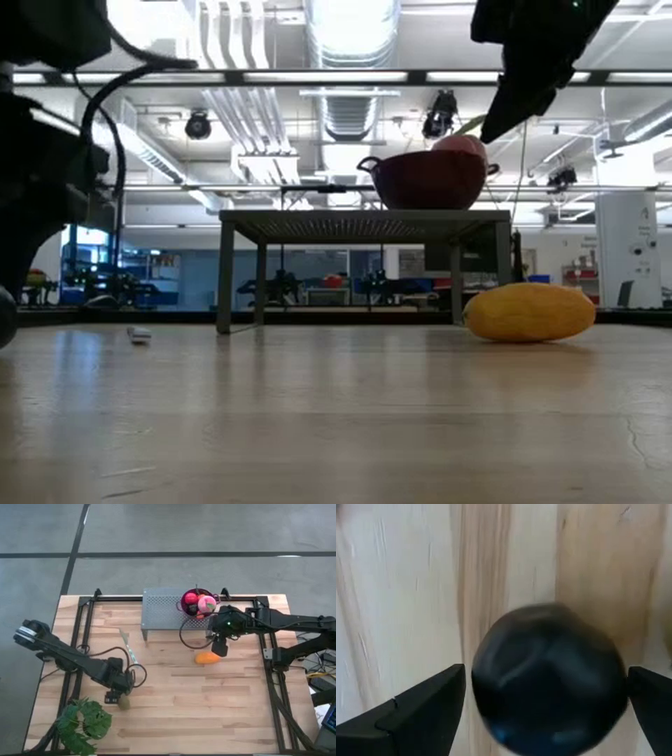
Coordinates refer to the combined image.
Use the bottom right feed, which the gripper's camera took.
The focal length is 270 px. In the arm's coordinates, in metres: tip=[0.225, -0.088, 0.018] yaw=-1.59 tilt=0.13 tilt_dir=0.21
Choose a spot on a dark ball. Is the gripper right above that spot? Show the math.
Dark ball: at (549, 679)
Spot straight below the gripper: (548, 676)
Offset right in the picture ≈ -0.001 m
Offset up in the picture ≈ 0.009 m
Picture right, in the arm's axes = (cos(yaw), sin(yaw)) = (cos(-1.59), sin(-1.59)) = (-0.019, -1.000)
Picture up, in the arm's axes = (-sin(yaw), cos(yaw)) = (1.000, -0.019)
Move = offset right · picture right + offset up · picture up = -0.001 · (-0.019, -1.000) + 0.009 · (1.000, -0.019) = (0.009, 0.001) m
Target = tip + move = (0.225, -0.088) + (0.009, 0.001) = (0.234, -0.087) m
Length of the move = √(0.009² + 0.001²) = 0.009 m
Lined up (within 0.02 m)? 0.009 < 0.02, so yes
